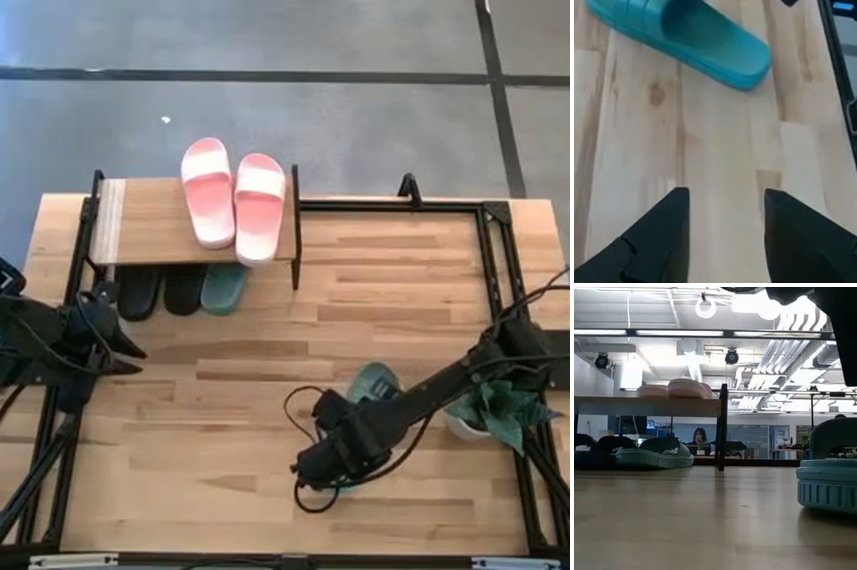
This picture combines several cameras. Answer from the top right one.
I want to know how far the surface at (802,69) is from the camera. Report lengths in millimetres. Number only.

569

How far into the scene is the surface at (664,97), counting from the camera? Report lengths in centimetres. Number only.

49.0

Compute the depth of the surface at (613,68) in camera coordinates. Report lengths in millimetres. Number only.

491

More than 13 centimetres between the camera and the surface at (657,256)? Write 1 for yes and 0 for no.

0

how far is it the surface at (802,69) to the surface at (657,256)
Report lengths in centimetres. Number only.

53.4

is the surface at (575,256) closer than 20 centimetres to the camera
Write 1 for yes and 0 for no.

0

